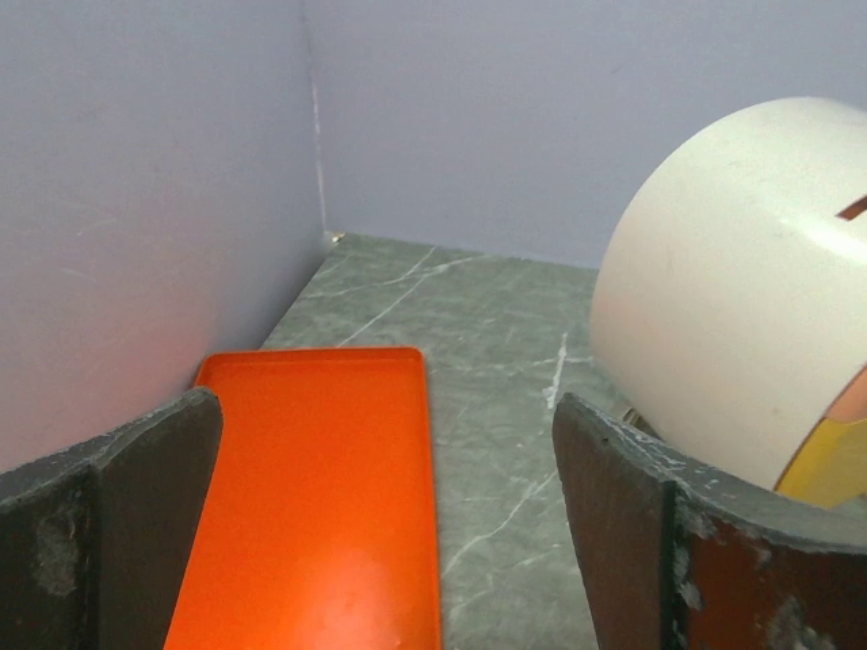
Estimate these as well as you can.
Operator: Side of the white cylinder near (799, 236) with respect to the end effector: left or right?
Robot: right
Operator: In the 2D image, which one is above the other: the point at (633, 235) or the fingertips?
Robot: the point at (633, 235)
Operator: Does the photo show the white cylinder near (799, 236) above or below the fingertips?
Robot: above
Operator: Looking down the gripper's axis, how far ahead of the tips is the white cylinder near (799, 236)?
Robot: 135mm
